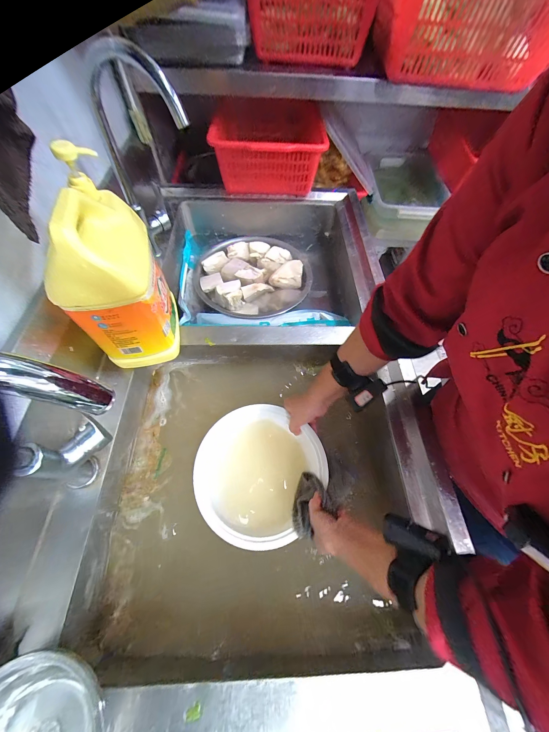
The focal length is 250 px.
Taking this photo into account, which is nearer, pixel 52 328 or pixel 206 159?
pixel 52 328

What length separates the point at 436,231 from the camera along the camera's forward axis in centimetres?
26.3

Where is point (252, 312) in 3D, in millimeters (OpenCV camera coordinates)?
(-70, -170, 799)

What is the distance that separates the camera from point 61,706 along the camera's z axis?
11.85 inches

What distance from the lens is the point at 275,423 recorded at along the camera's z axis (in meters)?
0.564

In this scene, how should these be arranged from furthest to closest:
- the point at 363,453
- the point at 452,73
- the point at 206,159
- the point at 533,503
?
1. the point at 206,159
2. the point at 452,73
3. the point at 363,453
4. the point at 533,503

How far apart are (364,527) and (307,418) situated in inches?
7.88

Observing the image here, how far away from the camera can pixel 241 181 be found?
2.708 feet

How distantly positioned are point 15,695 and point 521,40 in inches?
55.57

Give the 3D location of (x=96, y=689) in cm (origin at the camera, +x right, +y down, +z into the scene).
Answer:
(-21.4, 38.8, 30.5)

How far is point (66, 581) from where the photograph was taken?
15.12 inches

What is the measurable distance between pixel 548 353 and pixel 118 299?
45.6 cm

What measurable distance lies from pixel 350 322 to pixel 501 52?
0.678 metres

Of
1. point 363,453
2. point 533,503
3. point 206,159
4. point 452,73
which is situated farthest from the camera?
point 206,159

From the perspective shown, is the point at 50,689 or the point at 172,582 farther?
the point at 172,582

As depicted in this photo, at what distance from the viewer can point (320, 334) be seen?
23.15 inches

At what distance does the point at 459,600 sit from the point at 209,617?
1.197 feet

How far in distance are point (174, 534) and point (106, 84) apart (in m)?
0.983

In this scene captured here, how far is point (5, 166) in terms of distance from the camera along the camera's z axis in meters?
0.317

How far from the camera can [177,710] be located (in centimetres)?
31.1

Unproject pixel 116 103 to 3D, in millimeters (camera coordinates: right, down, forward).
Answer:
(-396, -657, 637)

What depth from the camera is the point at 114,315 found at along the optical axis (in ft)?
1.272

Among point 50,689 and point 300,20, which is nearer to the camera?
point 50,689
